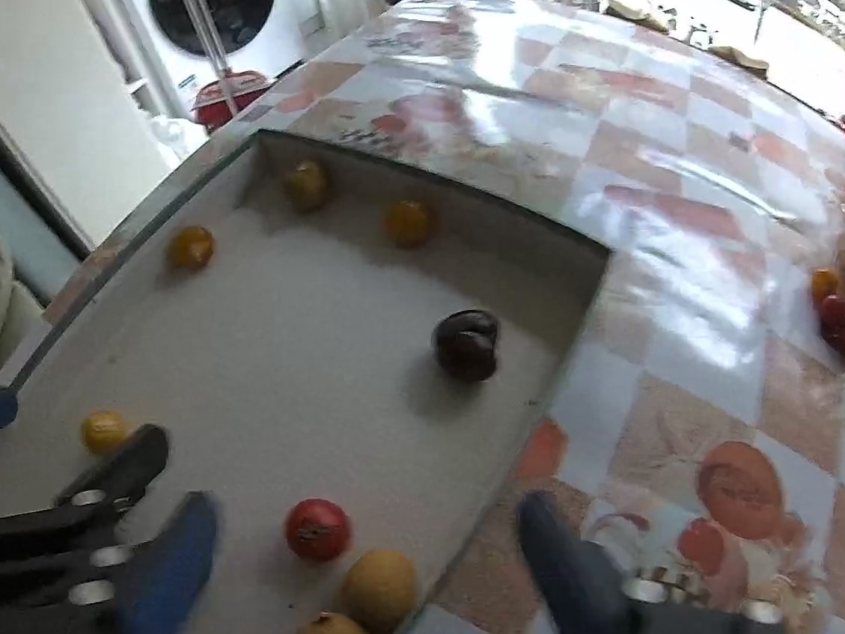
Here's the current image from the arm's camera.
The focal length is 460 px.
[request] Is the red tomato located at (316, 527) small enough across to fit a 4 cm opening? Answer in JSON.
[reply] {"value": true}
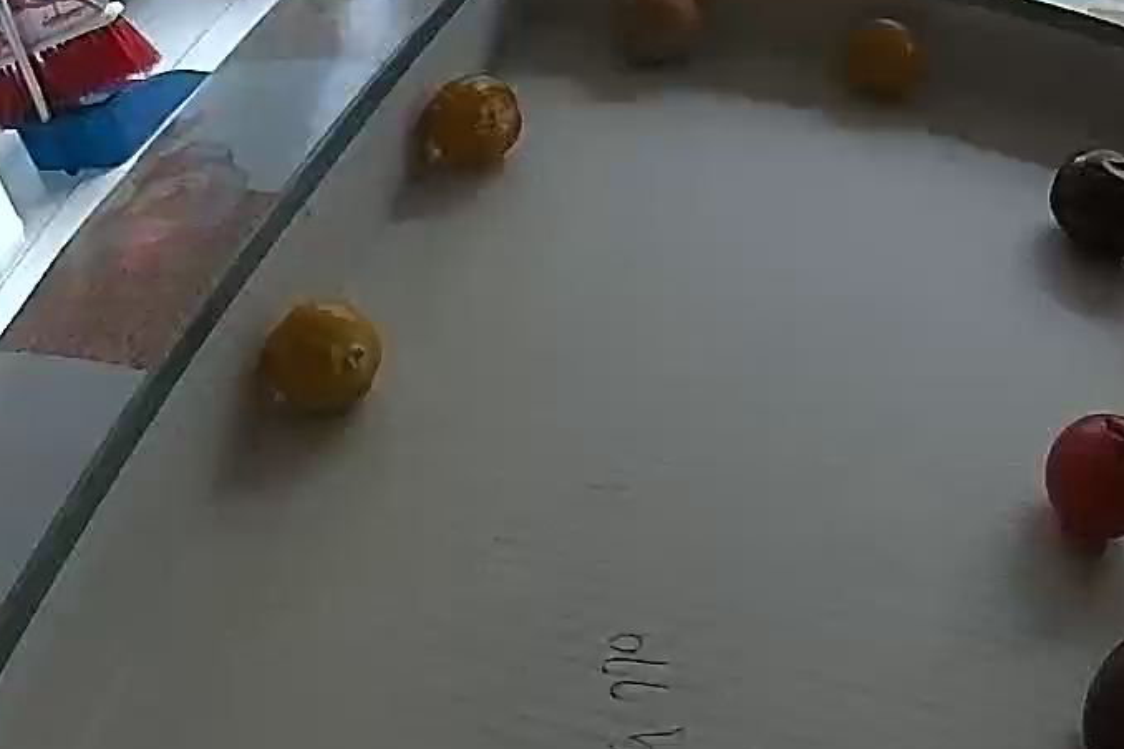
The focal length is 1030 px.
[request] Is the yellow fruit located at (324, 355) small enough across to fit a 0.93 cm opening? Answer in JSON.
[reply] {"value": false}
